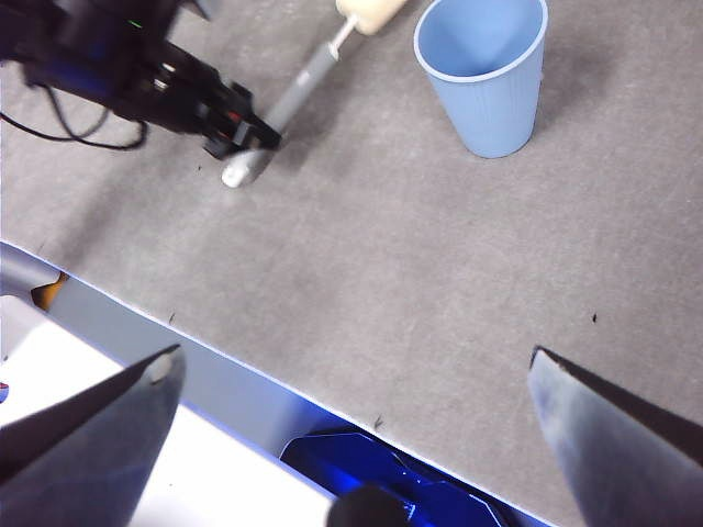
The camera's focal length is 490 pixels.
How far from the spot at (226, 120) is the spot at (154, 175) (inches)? ~7 inches
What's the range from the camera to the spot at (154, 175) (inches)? ~21 inches
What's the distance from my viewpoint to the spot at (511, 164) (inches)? ~15 inches
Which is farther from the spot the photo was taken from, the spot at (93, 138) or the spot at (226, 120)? the spot at (93, 138)
